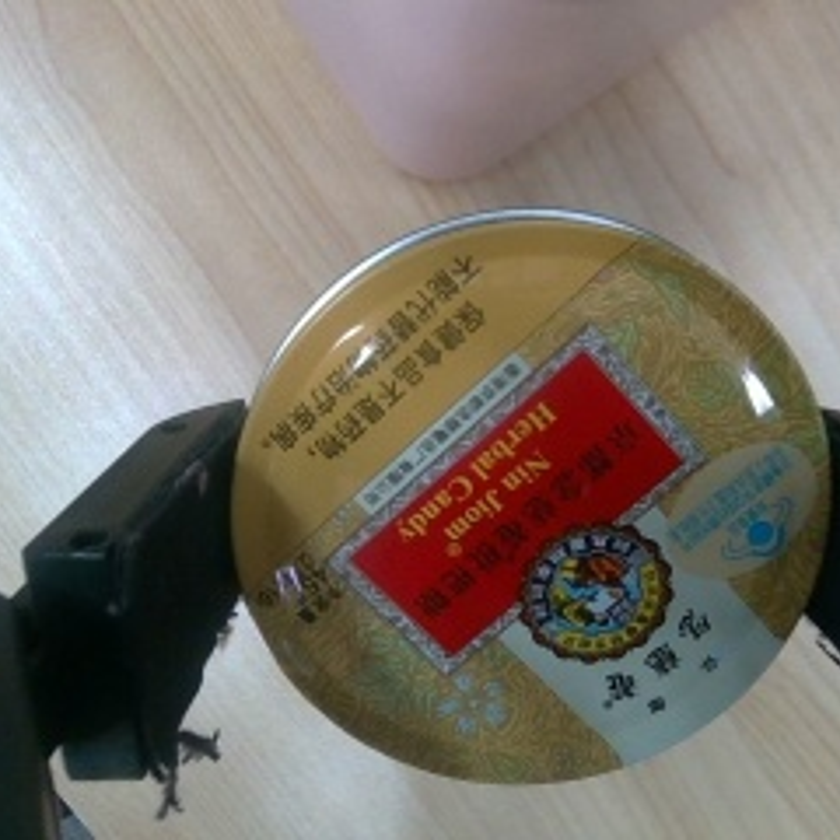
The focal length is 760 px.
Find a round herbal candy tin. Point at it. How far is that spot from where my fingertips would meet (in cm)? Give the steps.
Where the fingertips would meet: pixel (503, 463), depth ≈ 11.2 cm
Round herbal candy tin: pixel (533, 481), depth ≈ 8.1 cm
Forward = object depth - fingertip depth = 8.1 - 11.2 = -3.1 cm
Right of the fingertips ≈ 0.1 cm
Down from the fingertips ≈ 0.0 cm
Total distance = √(forward² + right² + down²) = √((-3.1)² + 0.1² + 0.0²) = 3.1 cm
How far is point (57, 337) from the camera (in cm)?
20.1
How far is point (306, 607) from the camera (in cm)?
8.5
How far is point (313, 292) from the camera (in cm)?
20.7
